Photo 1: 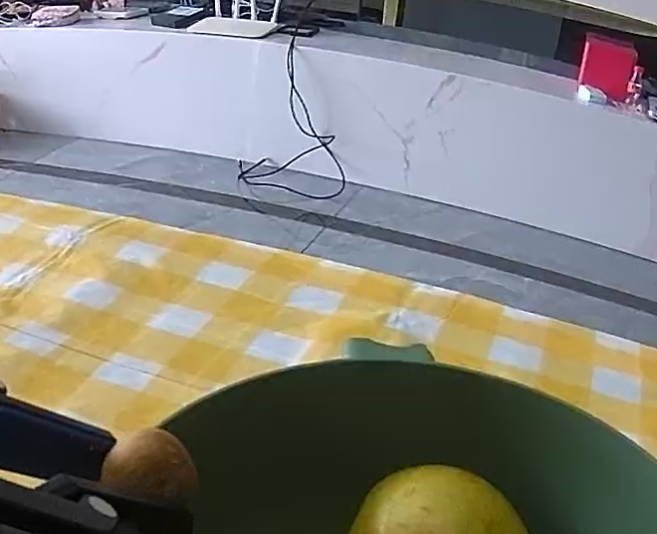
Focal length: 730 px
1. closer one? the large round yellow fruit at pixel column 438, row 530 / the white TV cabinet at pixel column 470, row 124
That would be the large round yellow fruit.
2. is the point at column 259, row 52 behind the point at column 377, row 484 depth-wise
Yes.
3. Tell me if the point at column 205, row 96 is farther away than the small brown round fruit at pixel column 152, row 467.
Yes.
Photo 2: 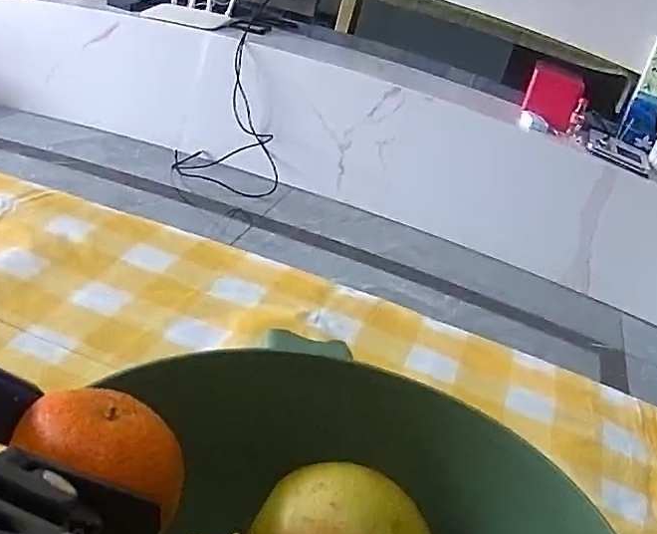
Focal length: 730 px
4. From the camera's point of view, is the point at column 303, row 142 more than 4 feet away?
Yes.
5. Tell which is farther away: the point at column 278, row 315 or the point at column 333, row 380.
That would be the point at column 278, row 315.
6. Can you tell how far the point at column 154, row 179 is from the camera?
The depth is 5.3 feet.
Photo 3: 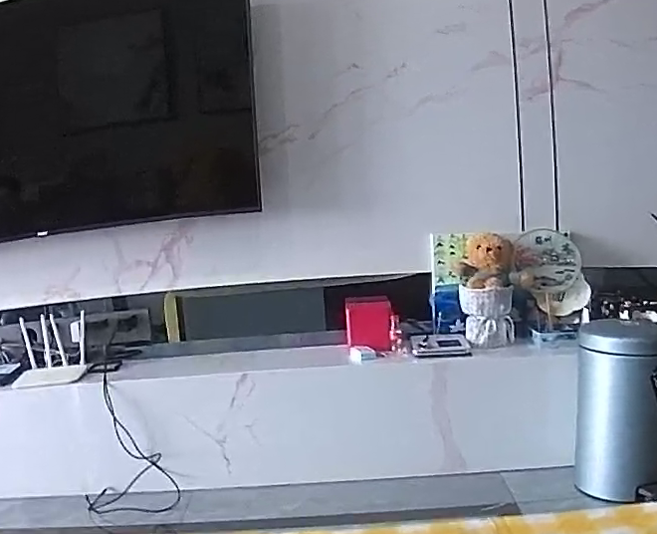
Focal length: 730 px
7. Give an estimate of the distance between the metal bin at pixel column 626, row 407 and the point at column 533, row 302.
Approximately 1.6 feet.
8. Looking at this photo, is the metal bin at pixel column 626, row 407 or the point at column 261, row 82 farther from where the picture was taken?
I think the point at column 261, row 82.
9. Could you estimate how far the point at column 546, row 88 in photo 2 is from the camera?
About 5.4 feet from the camera.
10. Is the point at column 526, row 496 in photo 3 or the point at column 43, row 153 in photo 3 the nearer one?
the point at column 526, row 496 in photo 3
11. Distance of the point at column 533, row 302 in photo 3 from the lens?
The point at column 533, row 302 in photo 3 sits about 6.5 feet away.
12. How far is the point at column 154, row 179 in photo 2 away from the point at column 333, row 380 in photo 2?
Roughly 4.7 feet.
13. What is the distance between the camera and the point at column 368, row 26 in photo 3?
Close to 6.6 feet.
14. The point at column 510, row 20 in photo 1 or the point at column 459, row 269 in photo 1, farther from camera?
The point at column 510, row 20 in photo 1 is farther.
